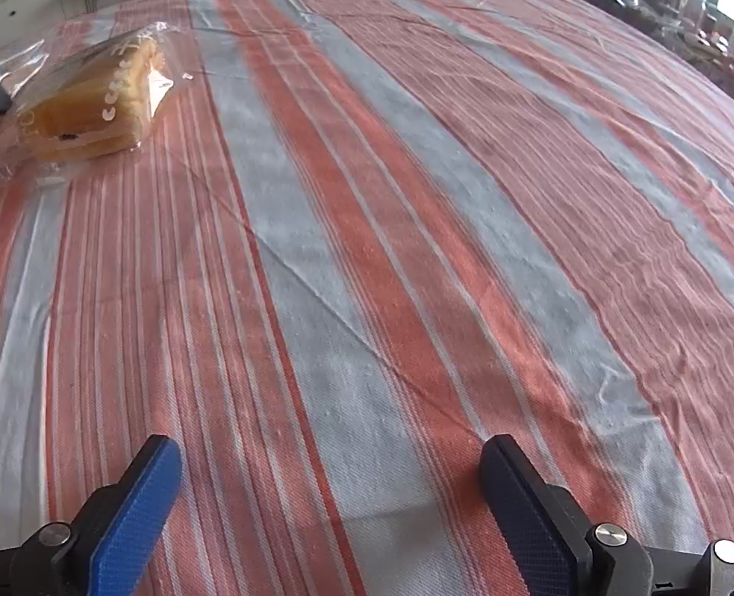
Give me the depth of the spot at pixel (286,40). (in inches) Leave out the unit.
11.4
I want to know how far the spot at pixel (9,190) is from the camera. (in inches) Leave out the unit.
7.3
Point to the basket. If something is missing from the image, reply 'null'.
null
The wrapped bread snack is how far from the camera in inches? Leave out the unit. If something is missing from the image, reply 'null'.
6.5
